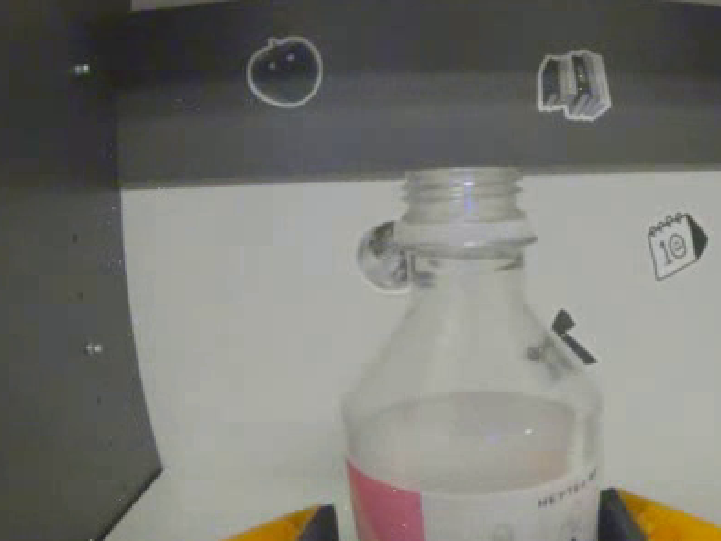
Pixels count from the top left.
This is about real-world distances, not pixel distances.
1. What distance is there between point x=116, y=373 and point x=8, y=331?
110 mm
2. what depth is point x=305, y=261 at
346 mm
3. Okay, the upright bottle at x=470, y=496 versus point x=116, y=373: which one's closer to the camera?
the upright bottle at x=470, y=496
4. How long would a straight line from the upright bottle at x=470, y=496 to point x=305, y=261 be?
247 mm
5. Which is nearer to the camera, would you say: point x=188, y=325 or point x=321, y=527?
point x=321, y=527
